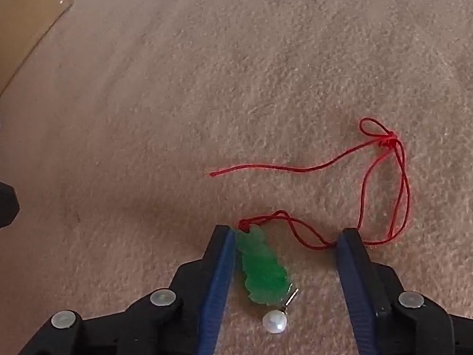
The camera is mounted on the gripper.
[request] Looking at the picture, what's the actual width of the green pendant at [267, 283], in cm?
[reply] 1.4 cm.
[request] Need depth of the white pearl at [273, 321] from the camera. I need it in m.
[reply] 0.111 m.
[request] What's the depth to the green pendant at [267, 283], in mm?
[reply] 119 mm.
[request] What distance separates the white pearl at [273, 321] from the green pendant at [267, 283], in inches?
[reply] 0.6 in.
